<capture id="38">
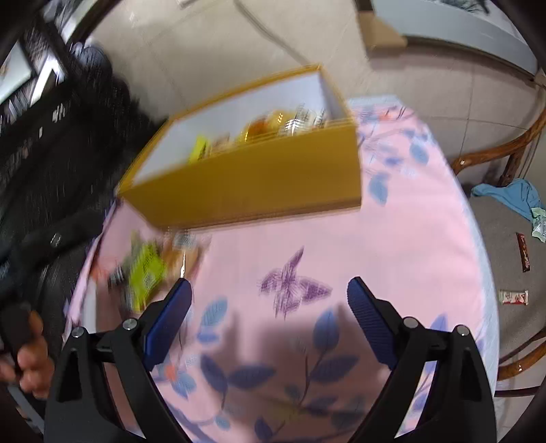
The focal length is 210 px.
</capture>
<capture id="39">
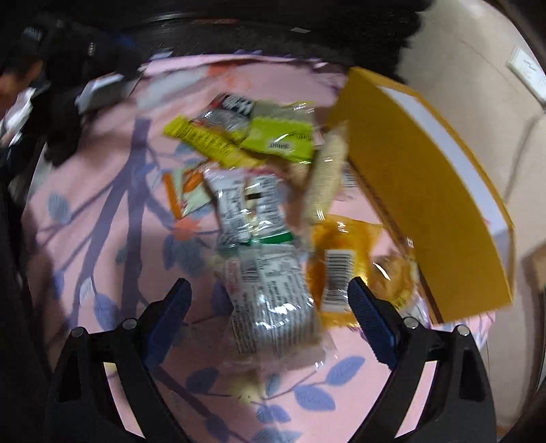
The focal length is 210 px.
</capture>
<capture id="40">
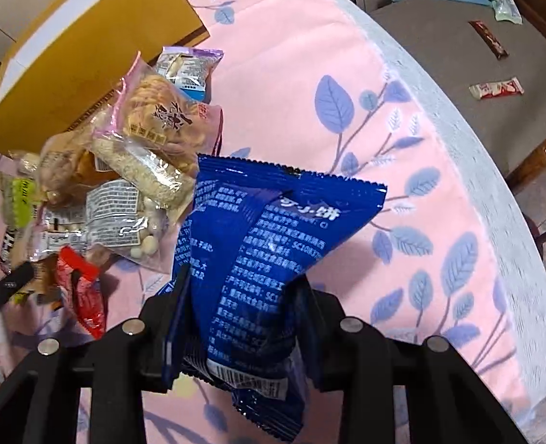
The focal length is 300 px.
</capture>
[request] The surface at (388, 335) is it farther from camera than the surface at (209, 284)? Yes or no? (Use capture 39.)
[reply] No.
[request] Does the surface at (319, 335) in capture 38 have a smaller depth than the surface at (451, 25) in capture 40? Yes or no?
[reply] Yes.
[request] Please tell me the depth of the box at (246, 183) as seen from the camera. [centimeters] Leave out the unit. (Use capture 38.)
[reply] 21.8
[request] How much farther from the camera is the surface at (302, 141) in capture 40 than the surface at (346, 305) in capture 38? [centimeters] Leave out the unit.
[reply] 4.2
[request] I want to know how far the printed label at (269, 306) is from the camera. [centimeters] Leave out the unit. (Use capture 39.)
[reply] 12.4
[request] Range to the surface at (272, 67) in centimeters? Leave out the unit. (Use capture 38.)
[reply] 37.9
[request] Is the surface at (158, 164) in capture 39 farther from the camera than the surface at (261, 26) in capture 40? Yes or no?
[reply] No.
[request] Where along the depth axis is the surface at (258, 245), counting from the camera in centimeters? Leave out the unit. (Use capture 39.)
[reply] 17.2
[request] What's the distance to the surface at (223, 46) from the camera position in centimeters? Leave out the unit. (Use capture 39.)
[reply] 26.7
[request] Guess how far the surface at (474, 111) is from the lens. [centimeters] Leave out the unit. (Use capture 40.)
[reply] 41.5
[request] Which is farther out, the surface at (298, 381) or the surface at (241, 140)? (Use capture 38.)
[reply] surface at (241, 140)
